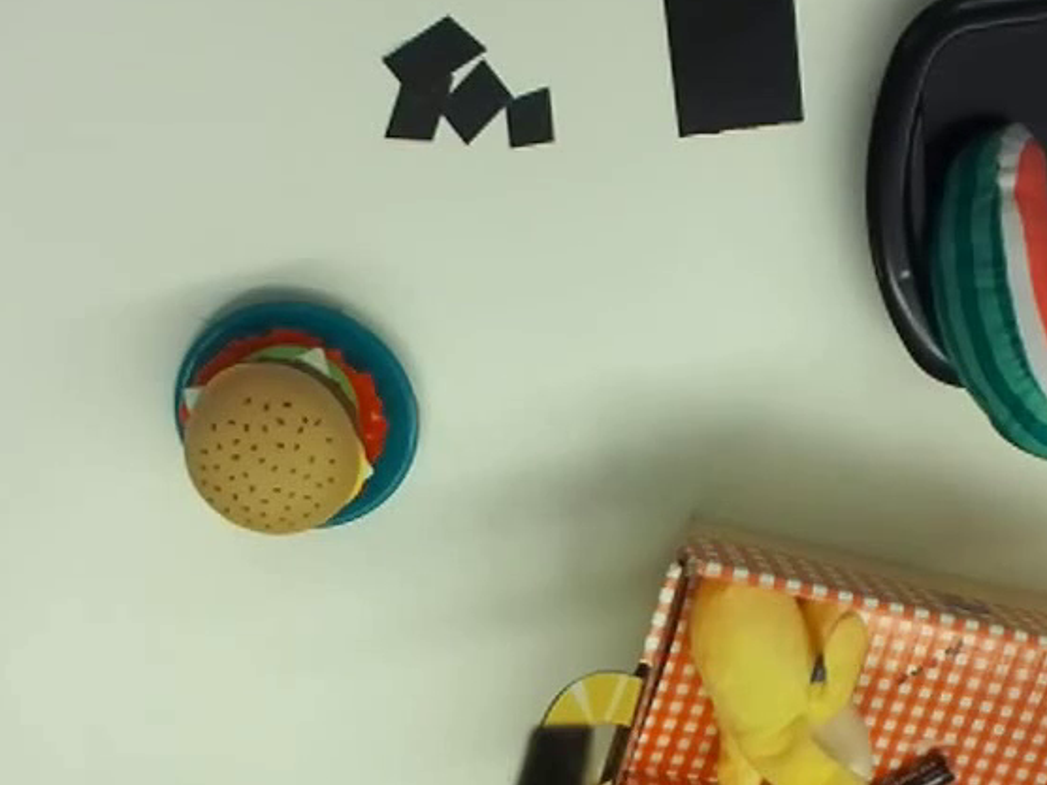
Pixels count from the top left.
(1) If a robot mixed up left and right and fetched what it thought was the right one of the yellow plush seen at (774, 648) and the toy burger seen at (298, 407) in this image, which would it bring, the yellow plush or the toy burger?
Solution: the toy burger
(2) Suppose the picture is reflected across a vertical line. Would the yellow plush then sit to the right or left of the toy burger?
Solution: left
